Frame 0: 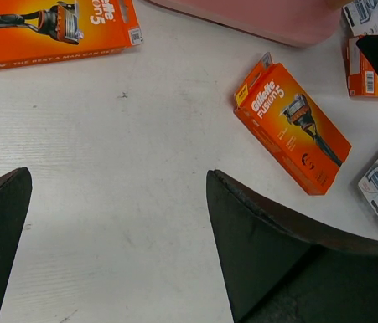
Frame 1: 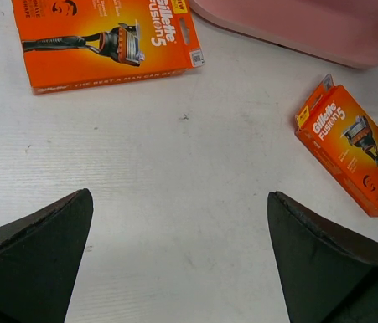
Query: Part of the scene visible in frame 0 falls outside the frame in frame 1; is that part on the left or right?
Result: Right
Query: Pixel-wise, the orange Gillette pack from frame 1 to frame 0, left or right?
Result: Left
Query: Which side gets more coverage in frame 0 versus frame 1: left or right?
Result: Right
